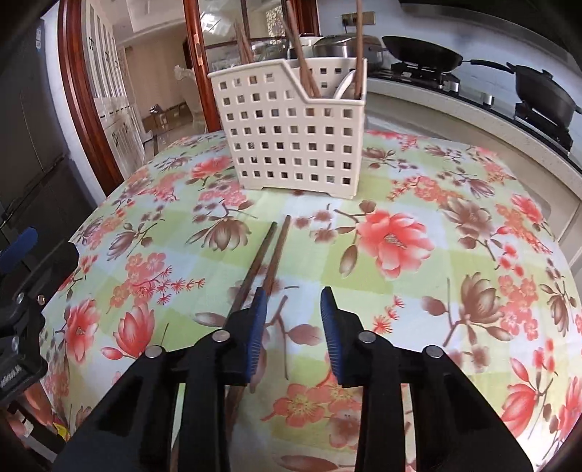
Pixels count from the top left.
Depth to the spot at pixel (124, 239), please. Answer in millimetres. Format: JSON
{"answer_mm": 236}

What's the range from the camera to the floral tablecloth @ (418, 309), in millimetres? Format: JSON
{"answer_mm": 141}

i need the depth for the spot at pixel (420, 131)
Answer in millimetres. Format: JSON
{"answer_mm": 469}

